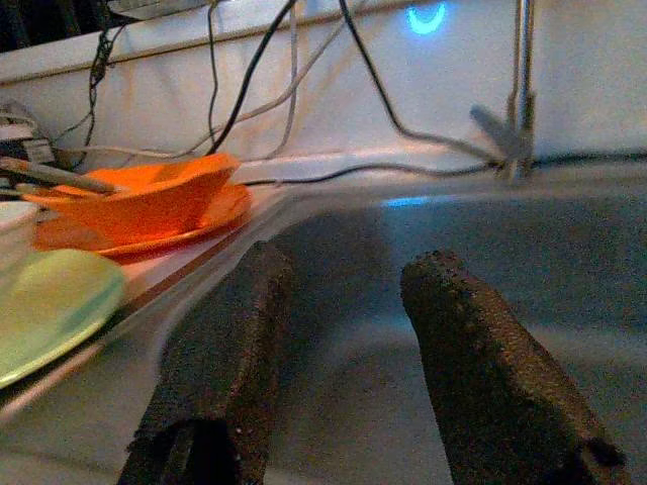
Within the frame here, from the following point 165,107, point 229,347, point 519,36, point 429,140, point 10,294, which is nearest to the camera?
point 229,347

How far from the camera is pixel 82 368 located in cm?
19.4

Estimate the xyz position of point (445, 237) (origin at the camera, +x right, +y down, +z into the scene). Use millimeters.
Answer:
(129, 2, 426)

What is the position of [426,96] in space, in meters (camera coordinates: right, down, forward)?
(0.121, -0.164, 0.474)

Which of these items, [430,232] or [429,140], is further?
[429,140]

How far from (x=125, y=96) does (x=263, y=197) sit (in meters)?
0.292

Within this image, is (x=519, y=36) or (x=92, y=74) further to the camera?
(x=92, y=74)

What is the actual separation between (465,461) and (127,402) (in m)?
0.148

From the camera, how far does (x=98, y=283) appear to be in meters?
0.260

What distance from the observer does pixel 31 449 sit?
0.148 metres

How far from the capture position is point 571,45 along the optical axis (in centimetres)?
42.0

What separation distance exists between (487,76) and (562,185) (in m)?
0.146

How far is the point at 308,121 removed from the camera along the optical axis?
527 mm

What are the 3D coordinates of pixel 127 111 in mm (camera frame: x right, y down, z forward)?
(-291, -186, 604)

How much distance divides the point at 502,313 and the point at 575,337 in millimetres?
413

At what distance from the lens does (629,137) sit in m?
0.434

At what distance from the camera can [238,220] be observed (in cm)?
41.2

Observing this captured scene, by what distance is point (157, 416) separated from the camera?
0.186ft

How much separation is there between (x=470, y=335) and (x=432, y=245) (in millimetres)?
374

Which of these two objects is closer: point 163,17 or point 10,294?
point 10,294

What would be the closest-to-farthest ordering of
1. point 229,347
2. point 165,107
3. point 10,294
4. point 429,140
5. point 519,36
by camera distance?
point 229,347 < point 10,294 < point 519,36 < point 429,140 < point 165,107

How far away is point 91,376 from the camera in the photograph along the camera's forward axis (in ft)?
0.618
